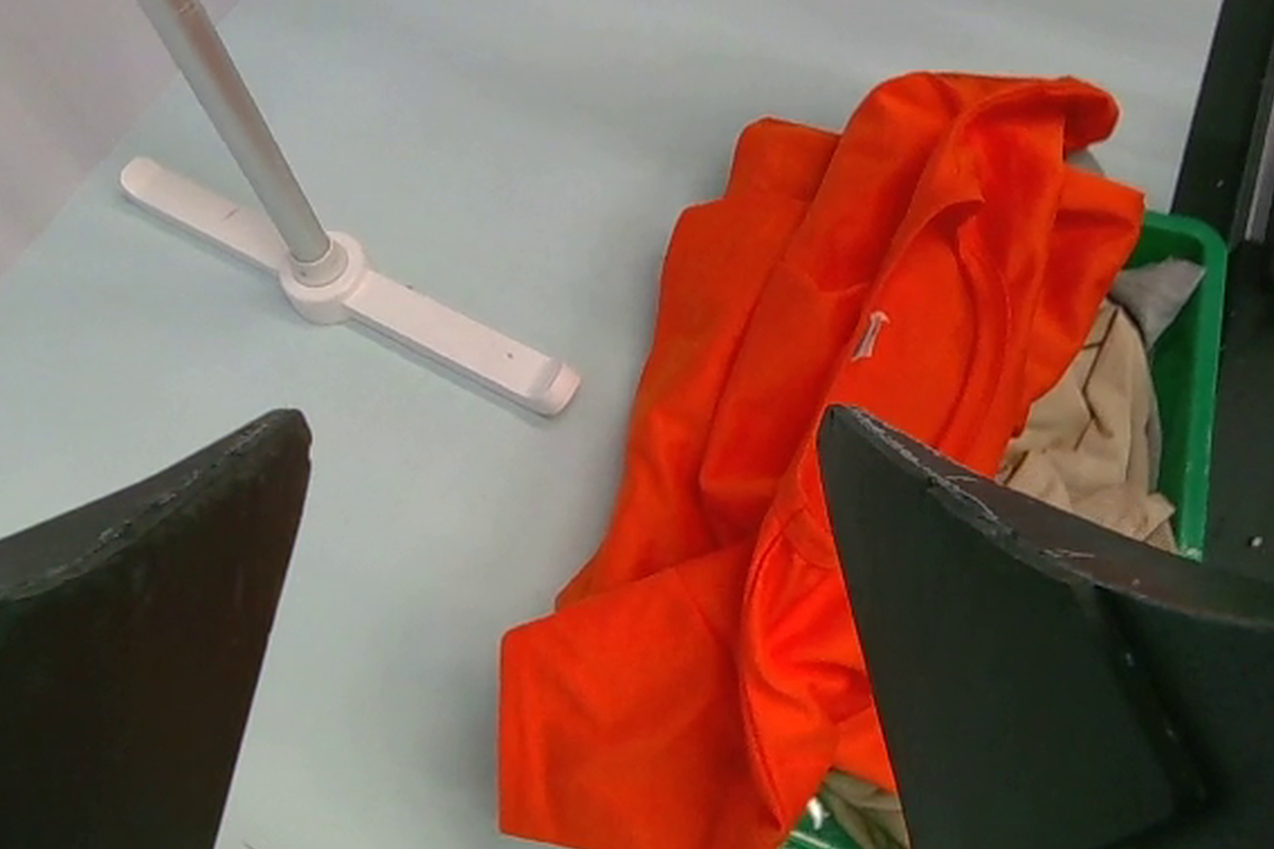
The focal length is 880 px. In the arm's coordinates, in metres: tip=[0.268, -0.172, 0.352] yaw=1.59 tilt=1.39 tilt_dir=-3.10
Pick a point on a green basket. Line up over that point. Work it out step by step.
Green basket: at (1185, 355)
Where the gripper would land: (646, 663)
Error right in the image ≈ 0.277 m
Error up in the image ≈ 0.143 m
Image right, in the arm's axes = (cos(yaw), sin(yaw)) = (cos(1.59), sin(1.59)) = (-0.019, 1.000)
Image up, in the arm's axes = (-sin(yaw), cos(yaw)) = (-1.000, -0.019)
Move = error right × image right + error up × image up = 0.277 × (-0.019, 1.000) + 0.143 × (-1.000, -0.019) = (-0.148, 0.274) m
Goal = tip + move = (0.268, -0.172) + (-0.148, 0.274) = (0.120, 0.102) m
Distance to move = √((-0.148)² + 0.274²) = 0.311 m
Lined up already (within 0.02 m)? 0.311 ≥ 0.02, so no
